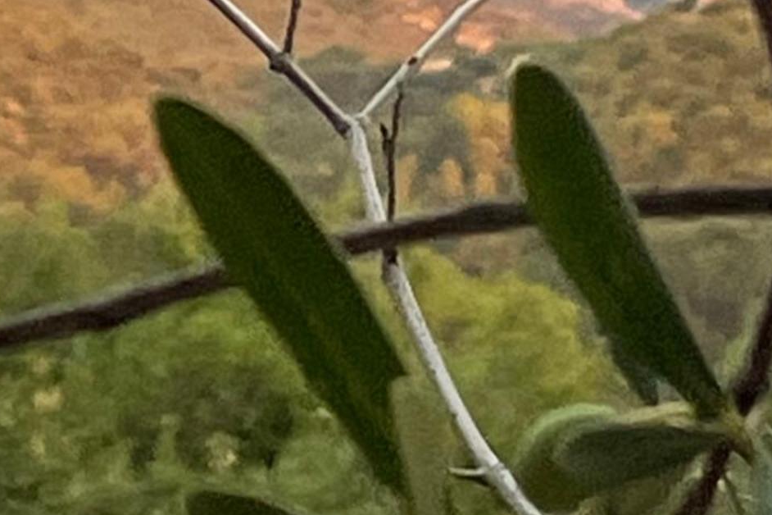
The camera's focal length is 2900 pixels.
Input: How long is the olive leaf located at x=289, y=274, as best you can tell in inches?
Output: About 2.4 inches.
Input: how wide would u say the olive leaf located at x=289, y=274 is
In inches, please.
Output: About 0.5 inches.
